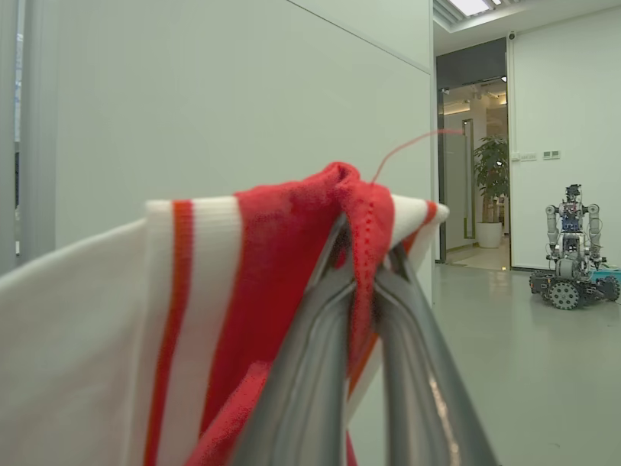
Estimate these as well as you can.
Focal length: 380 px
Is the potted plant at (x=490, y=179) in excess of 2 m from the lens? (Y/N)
Y
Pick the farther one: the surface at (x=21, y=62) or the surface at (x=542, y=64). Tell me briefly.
That would be the surface at (x=542, y=64).
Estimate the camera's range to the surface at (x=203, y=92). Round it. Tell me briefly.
Close to 0.5 m.
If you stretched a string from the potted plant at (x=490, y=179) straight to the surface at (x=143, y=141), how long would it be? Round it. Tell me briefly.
4.1 m
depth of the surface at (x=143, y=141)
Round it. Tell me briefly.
It's roughly 0.5 m from the lens.
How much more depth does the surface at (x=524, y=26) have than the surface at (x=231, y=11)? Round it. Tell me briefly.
2.5 m behind.
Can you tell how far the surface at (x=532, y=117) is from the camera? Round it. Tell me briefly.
It's roughly 3.1 m from the lens.
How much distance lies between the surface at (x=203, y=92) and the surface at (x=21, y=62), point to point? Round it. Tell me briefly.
~0.2 m
